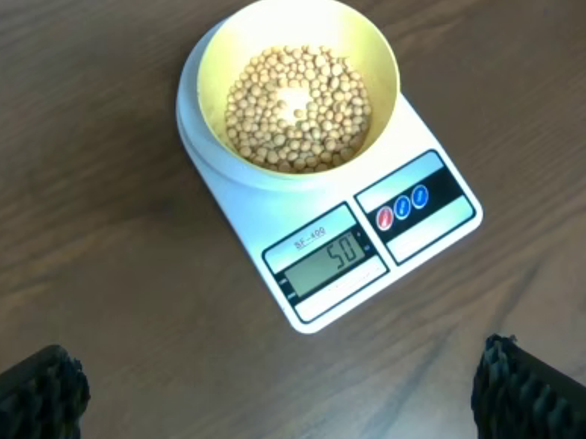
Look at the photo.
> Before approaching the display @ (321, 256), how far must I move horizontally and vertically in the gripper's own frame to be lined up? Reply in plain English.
It's 27 mm to the right and 103 mm down in the gripper's frame.
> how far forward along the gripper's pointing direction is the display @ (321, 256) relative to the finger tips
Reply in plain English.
Approx. 204 mm.
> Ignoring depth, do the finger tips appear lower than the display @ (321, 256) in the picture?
Yes.
